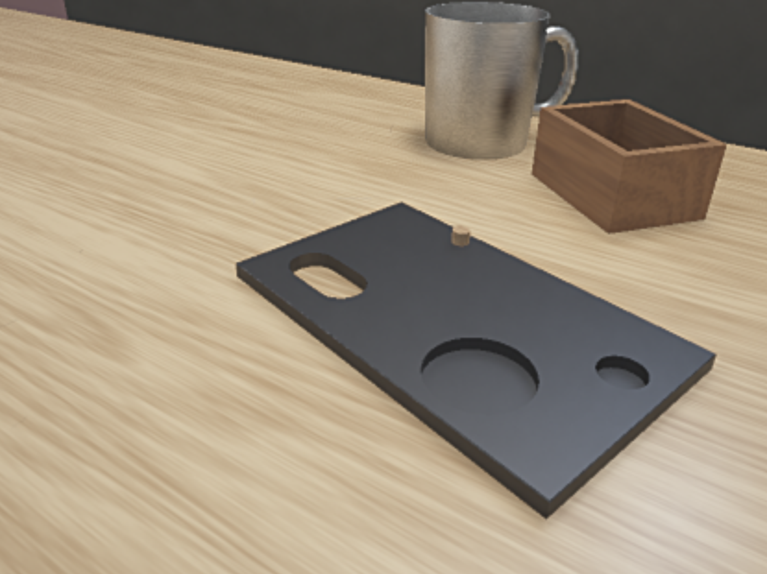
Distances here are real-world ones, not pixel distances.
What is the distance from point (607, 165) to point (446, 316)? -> Roughly 5.8 inches.
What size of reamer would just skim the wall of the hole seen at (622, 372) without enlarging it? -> Roughly 0.8 inches.
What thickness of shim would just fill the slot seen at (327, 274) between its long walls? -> Roughly 0.9 inches.
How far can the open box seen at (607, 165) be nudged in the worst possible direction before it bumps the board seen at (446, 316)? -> Roughly 2.9 inches.
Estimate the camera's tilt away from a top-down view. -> Roughly 57°.
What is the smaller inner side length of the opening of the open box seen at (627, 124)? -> Roughly 2.2 inches.
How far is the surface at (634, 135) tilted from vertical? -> Roughly 0°.
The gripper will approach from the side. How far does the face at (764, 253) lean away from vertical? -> Roughly 90°.
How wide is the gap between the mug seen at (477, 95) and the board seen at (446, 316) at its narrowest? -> Roughly 4.0 inches.
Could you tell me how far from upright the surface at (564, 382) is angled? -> Roughly 90°.
